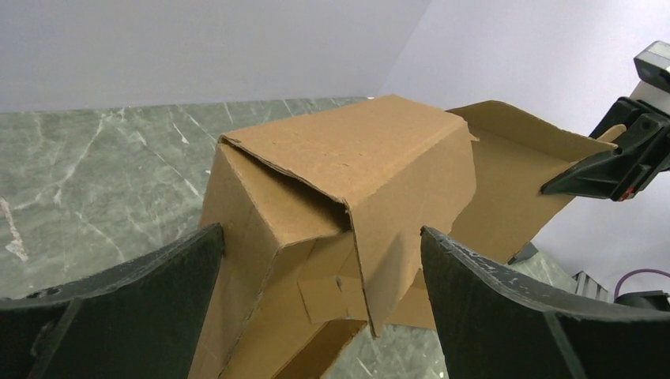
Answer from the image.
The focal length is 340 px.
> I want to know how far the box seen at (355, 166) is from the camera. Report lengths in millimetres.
158 mm.
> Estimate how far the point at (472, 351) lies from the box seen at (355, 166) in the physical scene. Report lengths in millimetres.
91 mm.
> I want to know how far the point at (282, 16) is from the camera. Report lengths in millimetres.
608 mm.
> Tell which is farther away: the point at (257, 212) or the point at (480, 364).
The point at (257, 212).
